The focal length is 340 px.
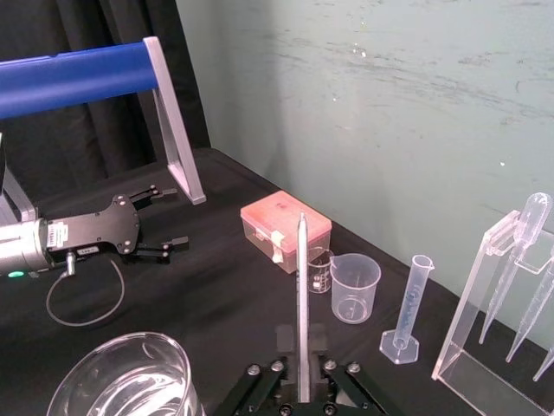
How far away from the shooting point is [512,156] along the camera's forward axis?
1.832ft

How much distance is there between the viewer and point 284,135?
107.6 cm

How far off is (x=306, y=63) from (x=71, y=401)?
832mm

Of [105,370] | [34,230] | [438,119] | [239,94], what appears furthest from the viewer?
[239,94]

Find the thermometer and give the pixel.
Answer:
(301, 295)

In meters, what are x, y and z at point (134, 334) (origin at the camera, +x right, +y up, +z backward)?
(-0.117, -0.097, -0.272)

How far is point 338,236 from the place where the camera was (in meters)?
0.547

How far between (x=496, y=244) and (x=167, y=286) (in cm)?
39.9

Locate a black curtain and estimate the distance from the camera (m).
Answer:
(96, 147), 1.083 m

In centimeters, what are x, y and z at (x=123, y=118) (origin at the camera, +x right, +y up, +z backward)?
(-47.5, 28.8, -102.6)

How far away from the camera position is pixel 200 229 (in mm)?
581

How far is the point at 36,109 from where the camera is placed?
48.8 centimetres

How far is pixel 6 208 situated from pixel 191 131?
0.566 metres

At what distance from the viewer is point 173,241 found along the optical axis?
40.3 cm

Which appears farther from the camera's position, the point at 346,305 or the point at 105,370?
the point at 346,305

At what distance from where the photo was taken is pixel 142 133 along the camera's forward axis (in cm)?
109.0

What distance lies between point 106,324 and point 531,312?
17.77 inches

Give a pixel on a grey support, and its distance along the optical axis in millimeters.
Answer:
[177, 120], 585 millimeters

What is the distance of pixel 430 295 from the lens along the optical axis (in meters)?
0.435

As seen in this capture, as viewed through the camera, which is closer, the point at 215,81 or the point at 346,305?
the point at 346,305

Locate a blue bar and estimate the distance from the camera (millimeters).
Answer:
(78,78), 498 millimeters
